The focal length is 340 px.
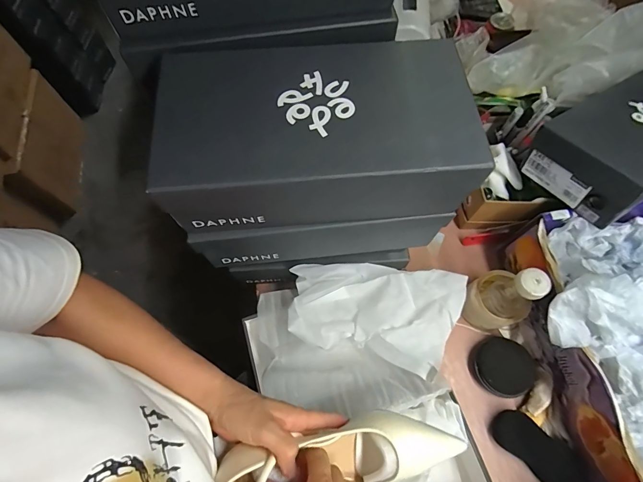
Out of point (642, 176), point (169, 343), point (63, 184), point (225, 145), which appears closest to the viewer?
point (225, 145)

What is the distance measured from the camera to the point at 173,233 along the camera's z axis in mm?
1451

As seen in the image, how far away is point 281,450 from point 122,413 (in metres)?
0.16

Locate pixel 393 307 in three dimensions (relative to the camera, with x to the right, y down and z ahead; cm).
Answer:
(10.9, 10.2, 52.4)

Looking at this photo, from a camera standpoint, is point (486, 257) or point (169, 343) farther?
point (486, 257)

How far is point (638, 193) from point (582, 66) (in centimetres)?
28.2

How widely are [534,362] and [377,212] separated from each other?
16.80 inches

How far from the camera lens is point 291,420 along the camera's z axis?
0.35m

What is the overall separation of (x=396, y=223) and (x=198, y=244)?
0.23m

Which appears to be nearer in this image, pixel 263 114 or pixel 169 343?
pixel 263 114

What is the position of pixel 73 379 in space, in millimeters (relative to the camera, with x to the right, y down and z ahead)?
(-152, 85, 212)

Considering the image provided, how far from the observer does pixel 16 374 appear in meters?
0.19

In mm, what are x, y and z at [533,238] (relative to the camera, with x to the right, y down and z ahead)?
(338, -4, 549)

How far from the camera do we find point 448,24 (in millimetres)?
893

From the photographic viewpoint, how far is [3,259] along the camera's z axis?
8.85 inches

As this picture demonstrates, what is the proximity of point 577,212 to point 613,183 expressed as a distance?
7.0 centimetres

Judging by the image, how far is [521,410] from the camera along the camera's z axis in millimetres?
548

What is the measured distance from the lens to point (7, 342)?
0.650ft

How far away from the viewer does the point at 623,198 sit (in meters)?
0.46

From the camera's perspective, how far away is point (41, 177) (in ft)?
4.13

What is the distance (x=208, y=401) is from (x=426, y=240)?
1.051 feet

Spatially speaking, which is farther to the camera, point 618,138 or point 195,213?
point 618,138

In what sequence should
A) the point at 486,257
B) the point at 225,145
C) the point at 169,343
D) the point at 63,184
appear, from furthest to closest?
the point at 63,184 → the point at 486,257 → the point at 169,343 → the point at 225,145
